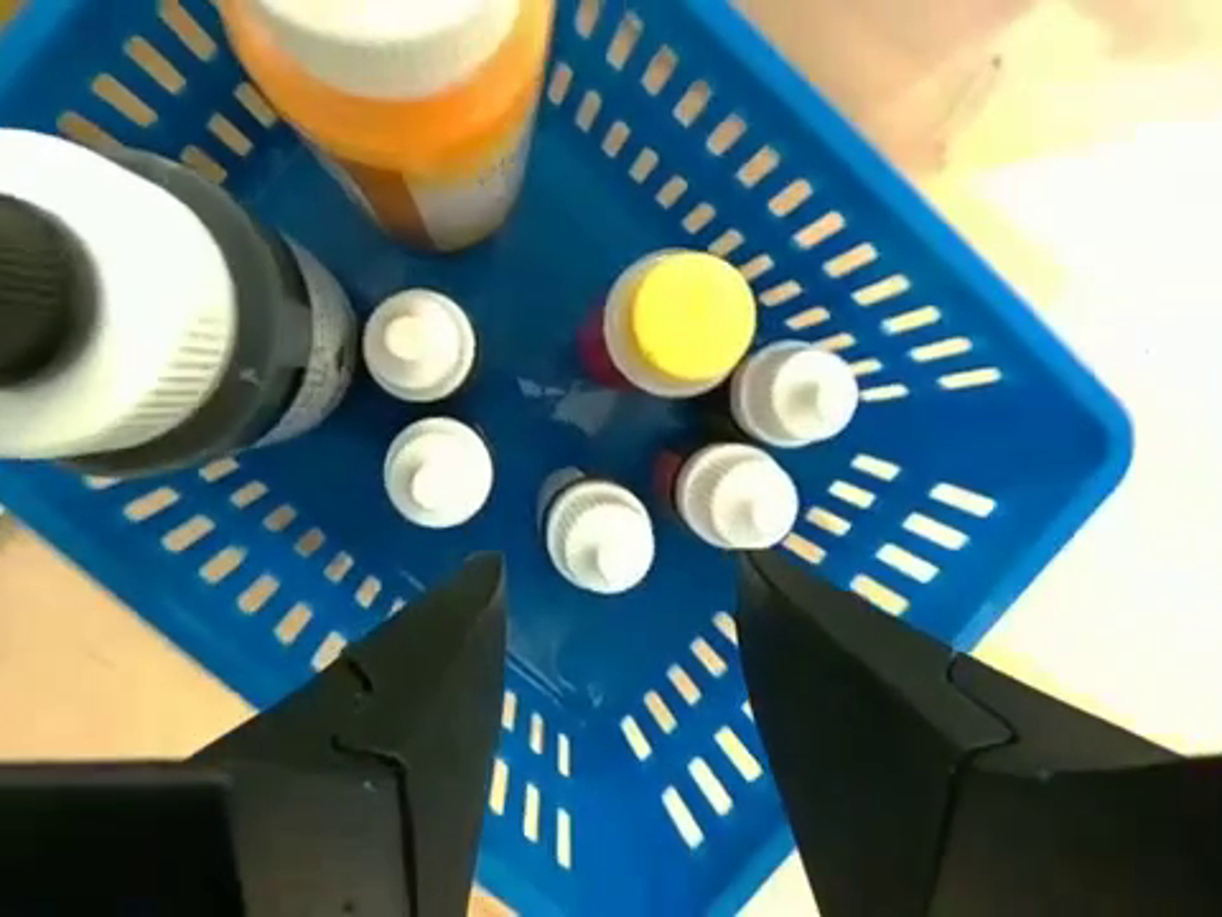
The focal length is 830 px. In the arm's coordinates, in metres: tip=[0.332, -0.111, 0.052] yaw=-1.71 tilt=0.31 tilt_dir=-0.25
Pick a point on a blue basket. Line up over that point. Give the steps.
Blue basket: at (698, 154)
Where the gripper would land: (622, 567)
Offset right in the image: about 0.013 m
Offset up in the image: about 0.067 m
Image right, in the arm's axes = (cos(yaw), sin(yaw)) = (cos(-1.71), sin(-1.71)) = (-0.139, -0.990)
Image up, in the arm's axes = (-sin(yaw), cos(yaw)) = (0.990, -0.139)
Move = offset right * image right + offset up * image up = 0.013 * (-0.139, -0.990) + 0.067 * (0.990, -0.139) = (0.065, -0.022) m
Target = tip + move = (0.332, -0.111) + (0.065, -0.022) = (0.397, -0.133) m
Distance to move = sqrt(0.065^2 + (-0.022)^2) = 0.069 m
Lined up to begin with (within 0.02 m)? 0.069 >= 0.02, so no
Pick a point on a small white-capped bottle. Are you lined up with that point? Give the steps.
Small white-capped bottle: at (439, 462)
Where the gripper would land: (622, 567)
Offset right in the image: about -0.029 m
Offset up in the image: about 0.017 m
Image right, in the arm's axes = (cos(yaw), sin(yaw)) = (cos(-1.71), sin(-1.71)) = (-0.139, -0.990)
Image up, in the arm's axes = (-sin(yaw), cos(yaw)) = (0.990, -0.139)
Move = offset right * image right + offset up * image up = -0.029 * (-0.139, -0.990) + 0.017 * (0.990, -0.139) = (0.021, 0.026) m
Target = tip + move = (0.332, -0.111) + (0.021, 0.026) = (0.353, -0.085) m
Distance to move = sqrt(0.021^2 + 0.026^2) = 0.033 m
Lined up (within 0.02 m)? 0.033 >= 0.02, so no
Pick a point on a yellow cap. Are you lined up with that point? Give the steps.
Yellow cap: at (693, 306)
Where the gripper would land: (622, 567)
Offset right in the image: about 0.006 m
Offset up in the image: about 0.038 m
Image right, in the arm's axes = (cos(yaw), sin(yaw)) = (cos(-1.71), sin(-1.71)) = (-0.139, -0.990)
Image up, in the arm's axes = (-sin(yaw), cos(yaw)) = (0.990, -0.139)
Move = offset right * image right + offset up * image up = 0.006 * (-0.139, -0.990) + 0.038 * (0.990, -0.139) = (0.037, -0.011) m
Target = tip + move = (0.332, -0.111) + (0.037, -0.011) = (0.369, -0.122) m
Distance to move = sqrt(0.037^2 + (-0.011)^2) = 0.039 m
Lined up (within 0.02 m)? 0.039 >= 0.02, so no
